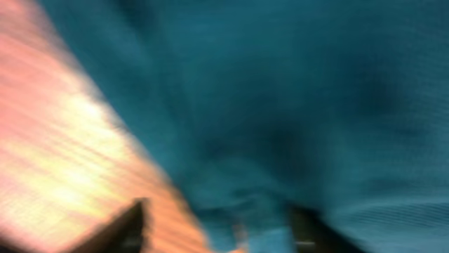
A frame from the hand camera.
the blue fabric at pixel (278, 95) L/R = Right
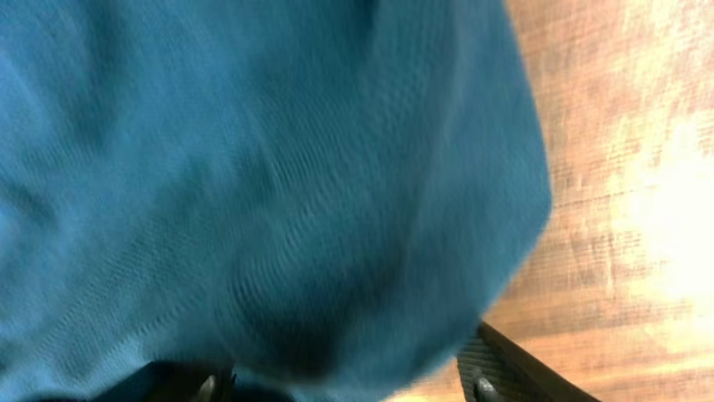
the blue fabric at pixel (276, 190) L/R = Left
